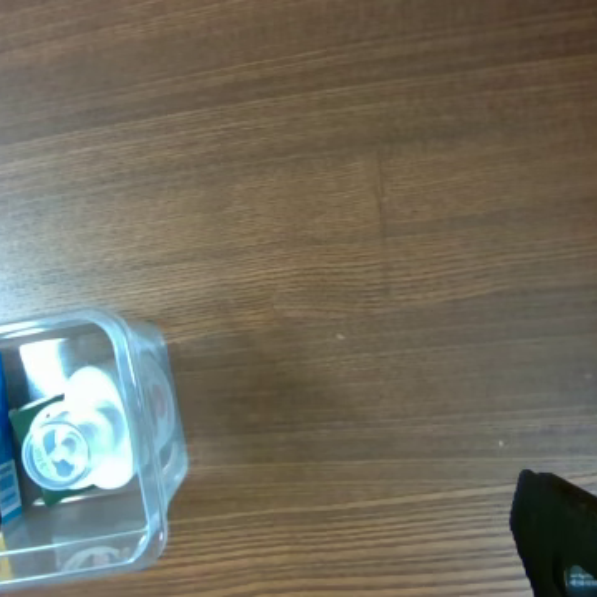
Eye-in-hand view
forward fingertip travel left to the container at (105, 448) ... 0.19 m
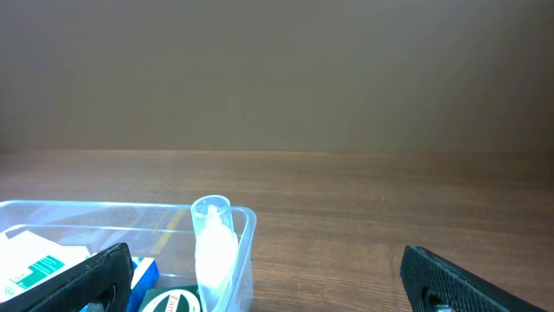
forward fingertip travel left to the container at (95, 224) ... 0.18 m
